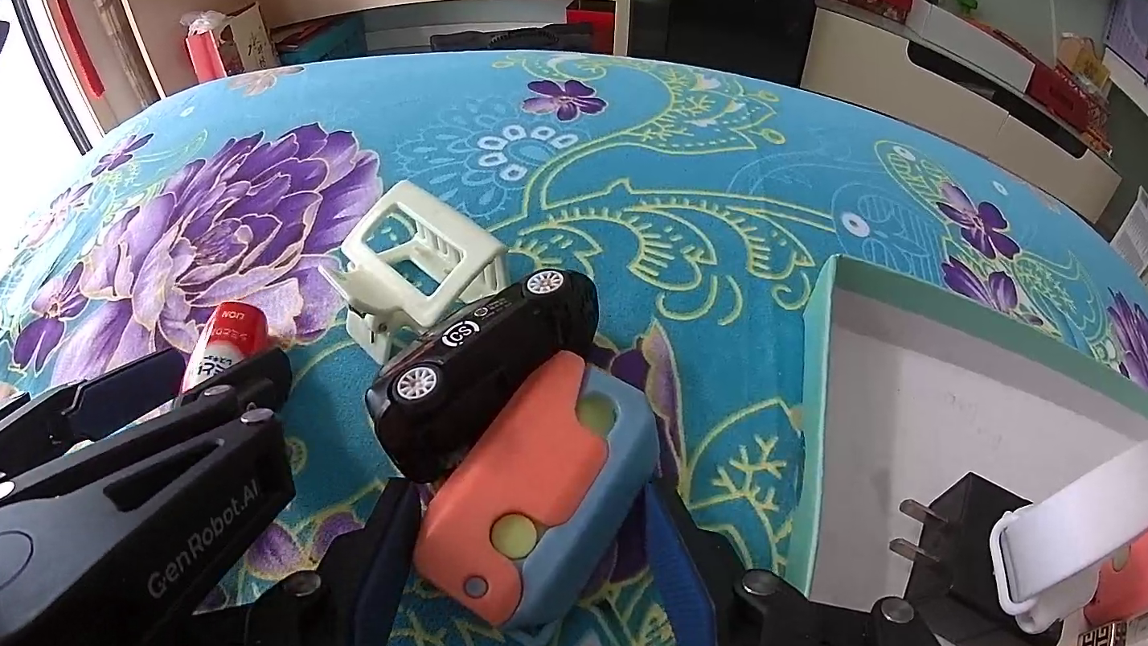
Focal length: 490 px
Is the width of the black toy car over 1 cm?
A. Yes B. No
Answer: A.
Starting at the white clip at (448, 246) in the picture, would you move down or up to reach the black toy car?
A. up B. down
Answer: B.
